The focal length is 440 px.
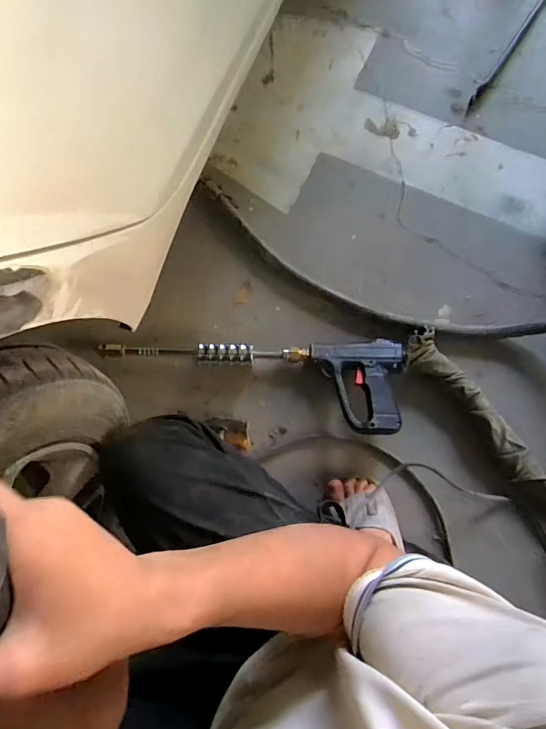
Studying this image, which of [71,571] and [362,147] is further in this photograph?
[362,147]

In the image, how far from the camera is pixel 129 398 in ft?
2.646

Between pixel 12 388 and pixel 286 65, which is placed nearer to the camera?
pixel 12 388

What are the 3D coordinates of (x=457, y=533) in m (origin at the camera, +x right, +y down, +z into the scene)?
(0.316, 0.288, 0.754)

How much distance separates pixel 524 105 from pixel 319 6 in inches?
16.58

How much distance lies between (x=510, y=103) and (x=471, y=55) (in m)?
0.109

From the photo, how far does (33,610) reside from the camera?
0.691 feet

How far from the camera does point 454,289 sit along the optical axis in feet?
2.553

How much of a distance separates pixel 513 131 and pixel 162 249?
2.061ft

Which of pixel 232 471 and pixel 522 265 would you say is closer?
pixel 232 471

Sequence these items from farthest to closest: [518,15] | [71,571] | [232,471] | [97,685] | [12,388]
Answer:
[518,15] > [232,471] > [12,388] > [97,685] > [71,571]

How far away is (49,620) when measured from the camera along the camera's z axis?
21.1cm

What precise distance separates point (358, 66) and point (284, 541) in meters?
0.854

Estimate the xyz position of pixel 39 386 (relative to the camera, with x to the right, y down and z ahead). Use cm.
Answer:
(-22.7, 2.2, 43.0)

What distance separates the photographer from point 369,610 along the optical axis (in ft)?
0.984

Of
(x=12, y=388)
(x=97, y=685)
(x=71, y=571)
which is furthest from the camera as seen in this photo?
(x=12, y=388)

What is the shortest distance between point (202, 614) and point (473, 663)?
0.497ft

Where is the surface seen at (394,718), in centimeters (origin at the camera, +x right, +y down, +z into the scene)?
(6.4, 18.5, 23.0)

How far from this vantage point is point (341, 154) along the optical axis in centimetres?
80.6

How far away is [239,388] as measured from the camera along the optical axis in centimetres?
78.7

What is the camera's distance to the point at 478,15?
771 millimetres

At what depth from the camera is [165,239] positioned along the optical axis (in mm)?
558

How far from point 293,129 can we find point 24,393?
2.247 feet
